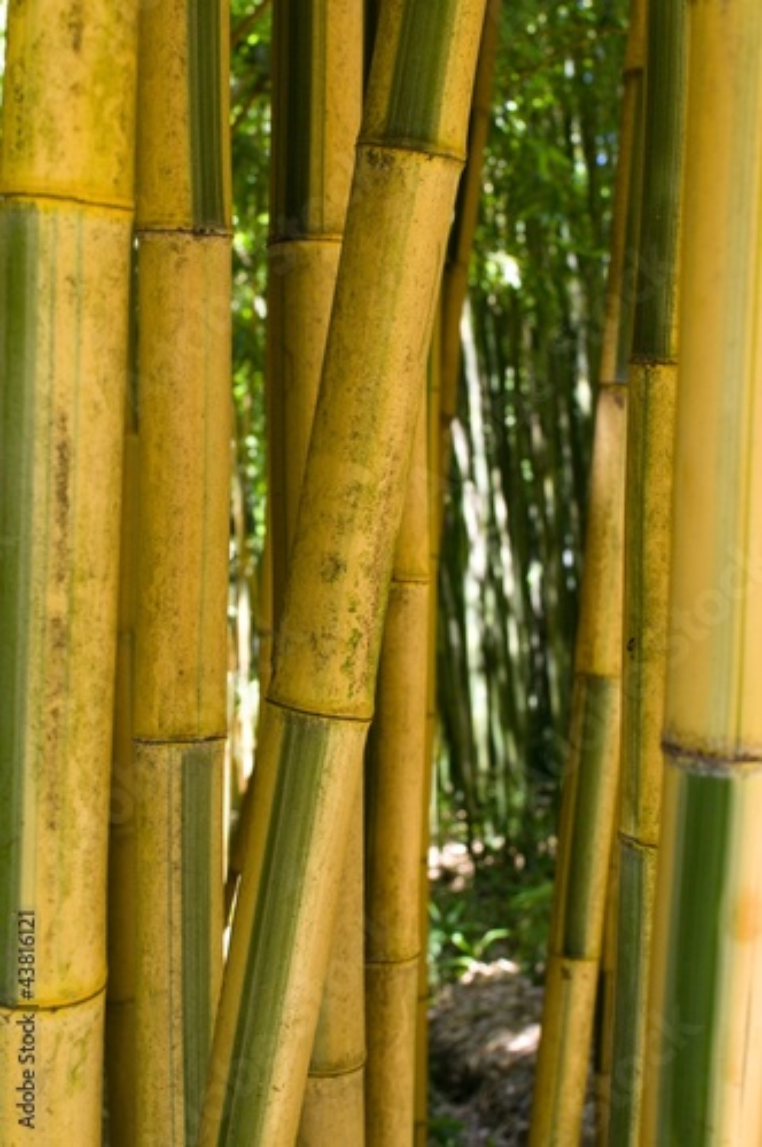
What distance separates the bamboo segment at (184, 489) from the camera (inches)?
66.0 inches

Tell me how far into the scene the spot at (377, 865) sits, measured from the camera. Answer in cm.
198.2 centimeters

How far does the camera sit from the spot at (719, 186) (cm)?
141.5 centimeters

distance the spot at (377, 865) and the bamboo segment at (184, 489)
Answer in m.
0.449 meters

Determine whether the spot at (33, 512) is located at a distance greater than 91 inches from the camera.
No

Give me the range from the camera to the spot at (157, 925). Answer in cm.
170.1 centimeters

